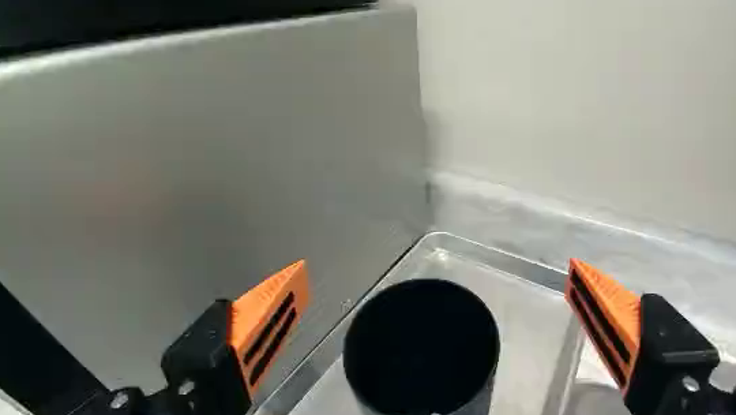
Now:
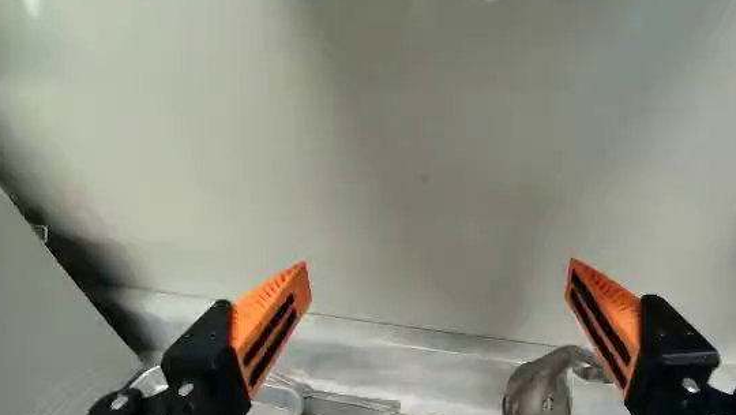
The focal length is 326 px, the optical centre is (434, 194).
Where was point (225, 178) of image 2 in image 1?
[601, 41]
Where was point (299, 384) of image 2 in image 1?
hidden
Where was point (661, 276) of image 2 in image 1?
out of view
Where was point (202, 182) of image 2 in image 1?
[570, 46]
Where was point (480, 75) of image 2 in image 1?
out of view
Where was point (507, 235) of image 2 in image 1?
out of view
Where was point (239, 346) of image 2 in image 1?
on the gripper
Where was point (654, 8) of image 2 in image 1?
out of view
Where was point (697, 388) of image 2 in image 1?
on the gripper
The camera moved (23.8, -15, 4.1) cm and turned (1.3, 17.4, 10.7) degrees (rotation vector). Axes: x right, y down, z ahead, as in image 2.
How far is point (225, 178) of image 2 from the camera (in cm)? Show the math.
Match in image 1: (601, 41)
Lens distortion: small
Corrected for the turn = (601, 41) rotated by (-1.3, -17.4, -10.7) degrees = (463, 46)
Parallax in x = 463 - 225 = 238 px
Pixels from centre = 463 - 434 = 29 px
Depth = (focal length * move right - pixels from centre * move ahead) / parallax = (326 * 23.8 - 29 * 4.1) / 238 = (7758.8 - 118.9) / 238 = 7639.9 / 238 = 32.1 cm
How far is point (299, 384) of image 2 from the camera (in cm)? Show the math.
Match in image 1: hidden, so can't triangulate
Depth ~ 42.0 cm
